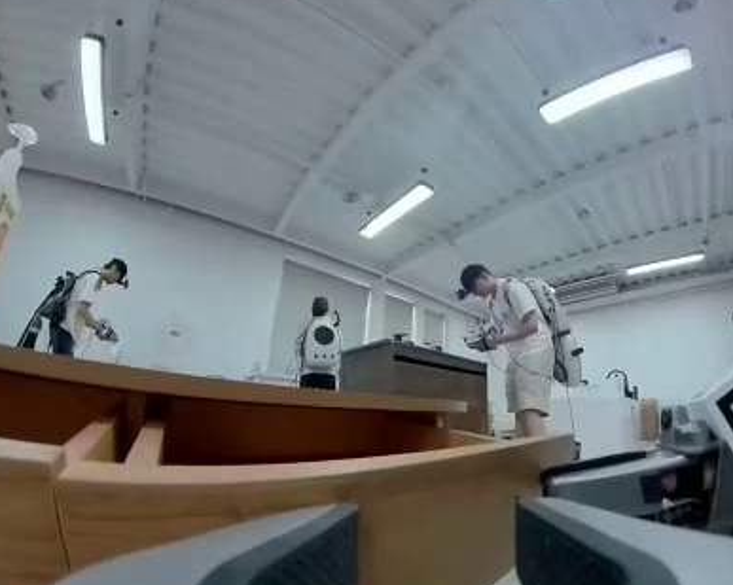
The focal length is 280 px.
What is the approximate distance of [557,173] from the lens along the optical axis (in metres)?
2.60

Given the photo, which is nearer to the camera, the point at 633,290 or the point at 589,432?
the point at 589,432

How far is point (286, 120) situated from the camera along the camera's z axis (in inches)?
103.59

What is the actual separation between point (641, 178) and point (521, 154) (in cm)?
141.4

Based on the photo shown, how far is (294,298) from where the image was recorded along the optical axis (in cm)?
417.2

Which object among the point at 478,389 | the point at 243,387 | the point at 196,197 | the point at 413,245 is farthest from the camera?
the point at 413,245

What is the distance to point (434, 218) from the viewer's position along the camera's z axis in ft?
12.19

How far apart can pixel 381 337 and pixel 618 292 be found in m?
4.12

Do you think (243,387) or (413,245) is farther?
(413,245)

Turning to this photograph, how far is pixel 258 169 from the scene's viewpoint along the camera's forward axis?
3237 millimetres

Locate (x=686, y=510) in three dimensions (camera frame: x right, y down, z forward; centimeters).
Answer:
(19.7, 12.6, 7.2)

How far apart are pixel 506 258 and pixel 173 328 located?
4549 millimetres

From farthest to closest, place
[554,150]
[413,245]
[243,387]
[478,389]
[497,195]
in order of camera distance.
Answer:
[413,245] → [497,195] → [554,150] → [478,389] → [243,387]

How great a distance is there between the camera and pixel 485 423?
1447mm

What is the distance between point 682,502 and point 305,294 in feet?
14.29

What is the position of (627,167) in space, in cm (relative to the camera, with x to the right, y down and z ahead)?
(234.3, -137.1, 202.9)

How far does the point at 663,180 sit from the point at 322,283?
4.63 metres

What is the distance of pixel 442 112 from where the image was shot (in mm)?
2344

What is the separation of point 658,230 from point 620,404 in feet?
9.88

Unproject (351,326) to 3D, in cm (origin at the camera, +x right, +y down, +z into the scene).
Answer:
(-24.4, 52.6, 454.7)

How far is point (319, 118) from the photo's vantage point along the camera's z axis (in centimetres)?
259.9

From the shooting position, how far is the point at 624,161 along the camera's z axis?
6.779 ft

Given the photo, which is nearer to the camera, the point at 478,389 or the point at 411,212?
the point at 478,389
